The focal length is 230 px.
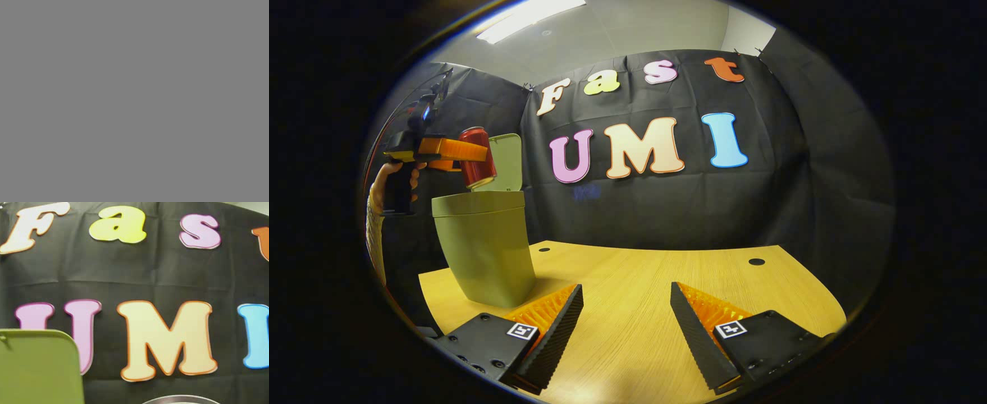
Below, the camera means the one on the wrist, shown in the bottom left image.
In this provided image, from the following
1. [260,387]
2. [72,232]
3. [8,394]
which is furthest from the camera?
[72,232]

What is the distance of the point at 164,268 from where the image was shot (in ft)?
2.601

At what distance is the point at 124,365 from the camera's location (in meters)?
0.670

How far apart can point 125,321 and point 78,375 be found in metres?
0.485

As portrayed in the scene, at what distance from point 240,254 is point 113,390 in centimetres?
77.8

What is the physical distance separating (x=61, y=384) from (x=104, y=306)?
51.2 cm

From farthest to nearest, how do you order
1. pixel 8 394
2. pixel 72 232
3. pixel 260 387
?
pixel 72 232 → pixel 260 387 → pixel 8 394

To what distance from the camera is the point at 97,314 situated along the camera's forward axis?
717mm

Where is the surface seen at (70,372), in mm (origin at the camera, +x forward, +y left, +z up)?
(231, 75, -82)

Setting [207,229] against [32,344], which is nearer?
[32,344]

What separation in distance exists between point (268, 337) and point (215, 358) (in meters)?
0.253

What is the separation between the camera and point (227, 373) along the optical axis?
2.247ft

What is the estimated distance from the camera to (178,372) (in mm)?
680

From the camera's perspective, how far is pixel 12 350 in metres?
0.200

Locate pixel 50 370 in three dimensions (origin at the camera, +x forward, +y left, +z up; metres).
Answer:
(0.220, 0.096, -0.075)

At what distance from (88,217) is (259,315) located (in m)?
0.818

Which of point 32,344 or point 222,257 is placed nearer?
point 32,344

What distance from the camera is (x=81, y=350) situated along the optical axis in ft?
2.217

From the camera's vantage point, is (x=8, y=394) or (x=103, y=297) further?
(x=103, y=297)

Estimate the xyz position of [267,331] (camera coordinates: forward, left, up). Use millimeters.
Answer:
(741, -514, -102)

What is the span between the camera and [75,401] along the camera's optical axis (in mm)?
226

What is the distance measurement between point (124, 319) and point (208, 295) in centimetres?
32.2

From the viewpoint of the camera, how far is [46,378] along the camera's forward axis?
216mm
